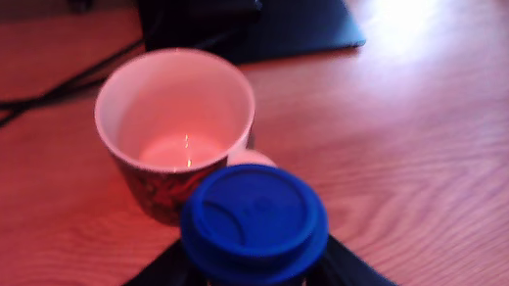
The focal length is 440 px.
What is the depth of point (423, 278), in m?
0.260
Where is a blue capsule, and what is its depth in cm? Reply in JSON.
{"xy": [254, 236], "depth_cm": 8.9}
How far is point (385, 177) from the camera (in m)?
0.299
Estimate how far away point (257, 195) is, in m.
0.097
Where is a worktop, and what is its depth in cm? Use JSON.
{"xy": [429, 144], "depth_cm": 31.6}
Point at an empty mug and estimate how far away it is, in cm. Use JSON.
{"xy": [176, 134], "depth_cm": 29.8}
